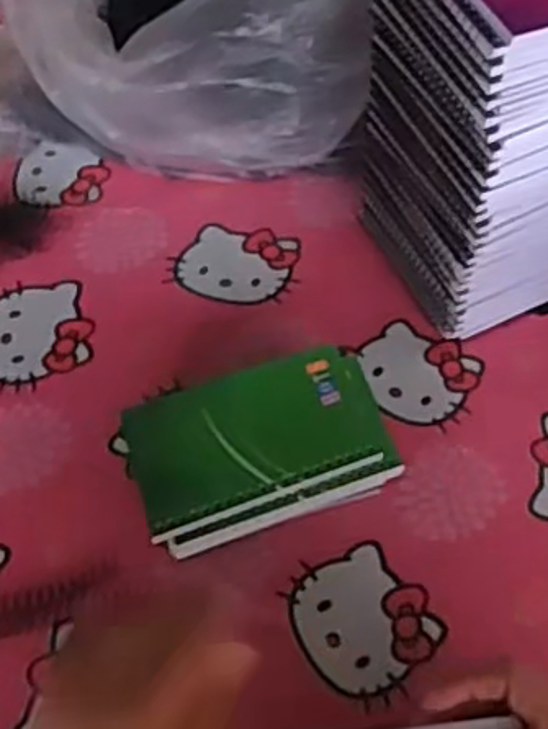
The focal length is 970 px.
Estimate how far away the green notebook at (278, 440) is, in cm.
55.2
